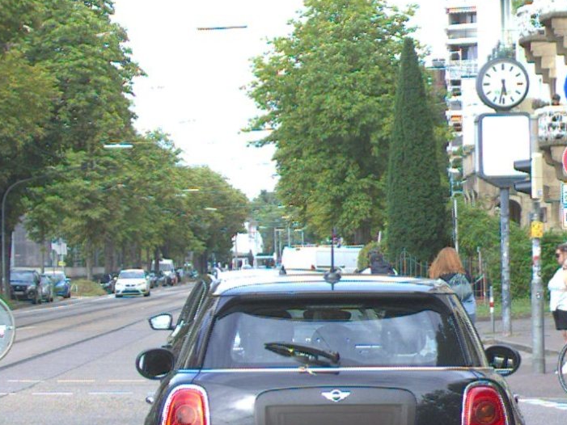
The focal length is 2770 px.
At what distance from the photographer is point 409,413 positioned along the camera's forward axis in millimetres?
11240

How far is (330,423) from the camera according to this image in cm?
1134

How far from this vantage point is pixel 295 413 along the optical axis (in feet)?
36.3

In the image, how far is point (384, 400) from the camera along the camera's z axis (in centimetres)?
1130
